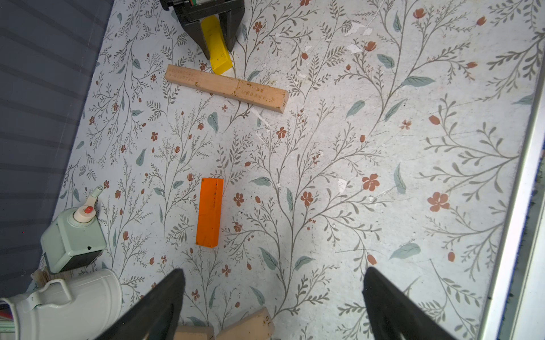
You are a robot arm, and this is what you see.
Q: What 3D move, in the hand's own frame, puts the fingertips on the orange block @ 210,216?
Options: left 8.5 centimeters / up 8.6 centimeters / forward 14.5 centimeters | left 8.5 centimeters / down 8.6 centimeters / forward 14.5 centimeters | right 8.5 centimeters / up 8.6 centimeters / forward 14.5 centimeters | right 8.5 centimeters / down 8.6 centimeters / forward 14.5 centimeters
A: left 8.5 centimeters / down 8.6 centimeters / forward 14.5 centimeters
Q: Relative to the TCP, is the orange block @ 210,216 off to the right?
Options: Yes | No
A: No
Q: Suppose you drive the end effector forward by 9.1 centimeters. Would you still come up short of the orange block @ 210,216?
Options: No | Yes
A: Yes
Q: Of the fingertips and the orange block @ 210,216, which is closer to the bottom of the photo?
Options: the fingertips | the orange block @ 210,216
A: the fingertips
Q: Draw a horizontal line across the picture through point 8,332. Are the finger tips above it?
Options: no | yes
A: yes
